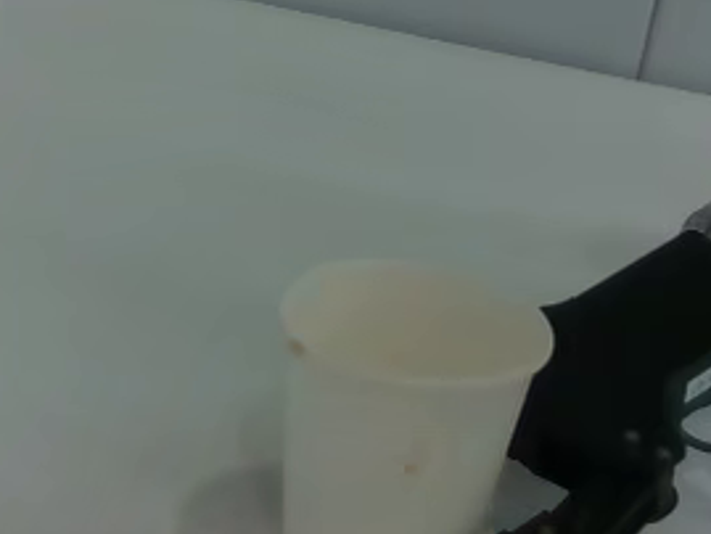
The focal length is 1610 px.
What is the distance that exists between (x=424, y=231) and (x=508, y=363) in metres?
0.26

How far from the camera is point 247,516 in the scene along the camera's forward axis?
1.555 feet

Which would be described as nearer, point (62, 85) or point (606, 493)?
point (606, 493)

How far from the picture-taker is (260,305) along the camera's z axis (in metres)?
0.60

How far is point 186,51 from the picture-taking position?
86.1 centimetres

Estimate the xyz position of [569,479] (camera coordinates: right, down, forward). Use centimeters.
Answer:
(6.2, 6.2, 47.2)

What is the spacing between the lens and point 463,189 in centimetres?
74.2

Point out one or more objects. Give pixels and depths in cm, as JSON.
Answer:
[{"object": "paper cup", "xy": [403, 440], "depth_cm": 40.0}]

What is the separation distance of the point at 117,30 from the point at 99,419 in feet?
1.35

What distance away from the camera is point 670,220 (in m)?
0.74

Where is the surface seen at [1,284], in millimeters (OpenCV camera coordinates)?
(-130, 6, 585)

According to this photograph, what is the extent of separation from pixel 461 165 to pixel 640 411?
0.32 metres

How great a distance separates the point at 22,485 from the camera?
1.541ft

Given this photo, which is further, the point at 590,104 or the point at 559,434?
the point at 590,104

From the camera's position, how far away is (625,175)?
0.79m

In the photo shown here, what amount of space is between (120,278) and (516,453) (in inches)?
7.43

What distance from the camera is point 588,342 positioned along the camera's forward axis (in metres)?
0.48

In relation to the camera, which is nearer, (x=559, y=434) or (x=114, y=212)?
(x=559, y=434)
